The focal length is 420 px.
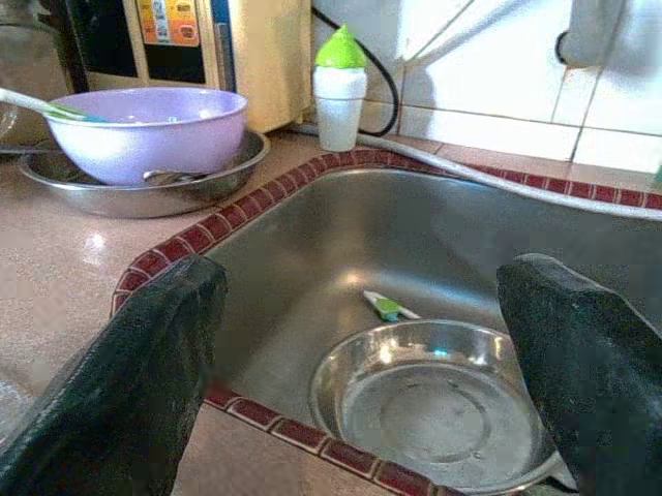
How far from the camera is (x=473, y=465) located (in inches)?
9.89

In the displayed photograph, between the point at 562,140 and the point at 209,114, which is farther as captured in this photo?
the point at 562,140

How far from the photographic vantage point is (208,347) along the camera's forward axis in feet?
0.28

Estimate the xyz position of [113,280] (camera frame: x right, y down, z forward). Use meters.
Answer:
(-0.118, 0.021, 0.222)

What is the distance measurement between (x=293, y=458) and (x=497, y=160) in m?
0.38

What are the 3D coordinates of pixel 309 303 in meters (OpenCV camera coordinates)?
(-0.023, 0.062, 0.416)

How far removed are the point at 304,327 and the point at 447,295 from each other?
0.507 ft

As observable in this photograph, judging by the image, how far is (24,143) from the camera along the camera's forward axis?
0.38m

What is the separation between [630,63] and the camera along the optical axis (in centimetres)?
38.5

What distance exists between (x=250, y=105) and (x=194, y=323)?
34.7cm

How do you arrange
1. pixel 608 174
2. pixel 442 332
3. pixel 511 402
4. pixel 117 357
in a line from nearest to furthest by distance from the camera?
pixel 117 357
pixel 511 402
pixel 442 332
pixel 608 174

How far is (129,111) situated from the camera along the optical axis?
352 mm

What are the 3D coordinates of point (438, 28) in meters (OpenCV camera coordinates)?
(0.111, -0.224, 0.435)

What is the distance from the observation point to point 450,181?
404mm

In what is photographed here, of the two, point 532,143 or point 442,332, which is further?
point 532,143

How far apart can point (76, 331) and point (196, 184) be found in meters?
0.12

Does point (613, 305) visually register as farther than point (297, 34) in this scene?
No

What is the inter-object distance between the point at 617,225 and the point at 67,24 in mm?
558

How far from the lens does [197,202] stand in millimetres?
288

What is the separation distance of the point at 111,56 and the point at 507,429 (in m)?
0.48

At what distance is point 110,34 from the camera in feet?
1.34

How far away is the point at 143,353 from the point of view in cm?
6.1

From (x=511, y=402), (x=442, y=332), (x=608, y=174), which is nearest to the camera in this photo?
(x=511, y=402)
